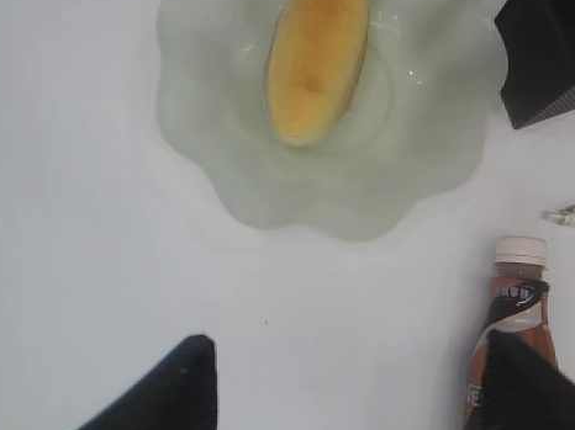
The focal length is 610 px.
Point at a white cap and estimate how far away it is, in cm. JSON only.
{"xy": [515, 249], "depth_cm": 38.3}
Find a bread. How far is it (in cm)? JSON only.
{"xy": [315, 64], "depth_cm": 36.1}
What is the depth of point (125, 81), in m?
0.422
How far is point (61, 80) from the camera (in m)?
0.420
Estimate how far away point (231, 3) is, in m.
0.397
